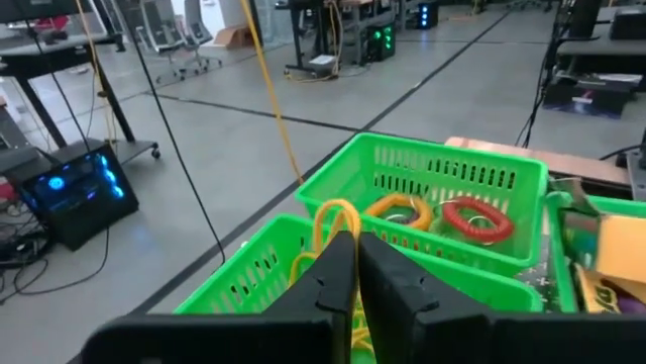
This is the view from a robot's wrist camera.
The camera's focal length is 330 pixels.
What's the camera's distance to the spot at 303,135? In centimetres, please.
278.2 cm.
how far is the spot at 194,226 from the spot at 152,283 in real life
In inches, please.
16.4 in.
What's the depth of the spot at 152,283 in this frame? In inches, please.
62.1 in.
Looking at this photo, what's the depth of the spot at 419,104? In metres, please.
3.099 m.
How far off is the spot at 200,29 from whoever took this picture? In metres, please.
4.979 m.
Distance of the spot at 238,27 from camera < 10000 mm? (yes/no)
Yes.
